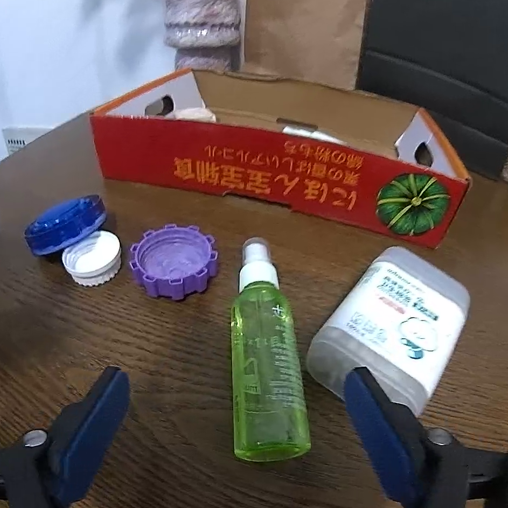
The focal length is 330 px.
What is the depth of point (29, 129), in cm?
86.3
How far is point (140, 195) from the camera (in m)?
0.281
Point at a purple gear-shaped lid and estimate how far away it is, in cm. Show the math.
Position in the image: (174, 261)
Edges: (130, 260), (217, 264)
Apparent size = √((217 − 130)² + (264 − 260)²) = 87 px
True size ≈ 5.3 cm
Distance = focal length × true size / apparent size = 330 × 5.3 / 87 = 20.1 cm
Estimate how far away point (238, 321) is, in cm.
16.3
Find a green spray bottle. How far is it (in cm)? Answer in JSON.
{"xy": [270, 414], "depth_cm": 12.5}
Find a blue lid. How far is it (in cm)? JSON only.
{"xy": [72, 220], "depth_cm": 20.6}
